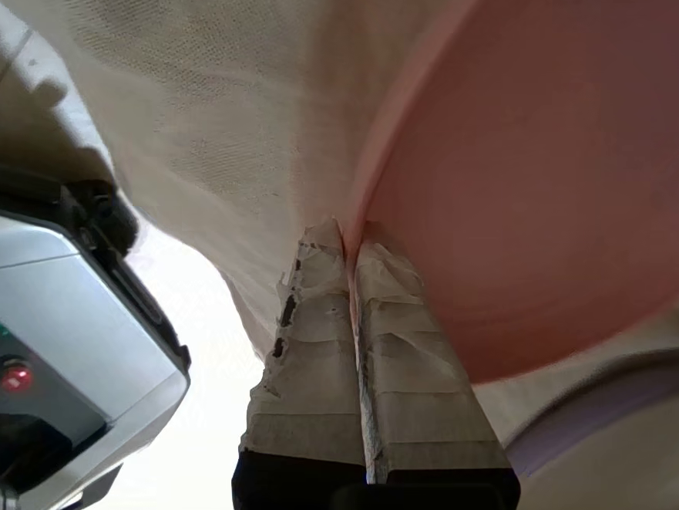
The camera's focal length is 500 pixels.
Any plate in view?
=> Yes
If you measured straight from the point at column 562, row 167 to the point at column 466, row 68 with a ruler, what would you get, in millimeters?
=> 55 mm
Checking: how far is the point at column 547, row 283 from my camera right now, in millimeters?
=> 189 mm
